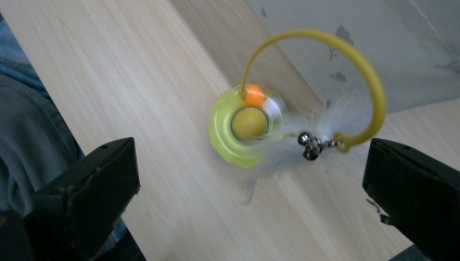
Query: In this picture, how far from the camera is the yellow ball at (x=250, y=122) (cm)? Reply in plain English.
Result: The z-distance from the camera to the yellow ball at (x=250, y=122) is 23.1 centimeters.
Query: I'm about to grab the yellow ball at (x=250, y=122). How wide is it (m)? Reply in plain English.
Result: The real width of the yellow ball at (x=250, y=122) is roughly 0.034 meters.
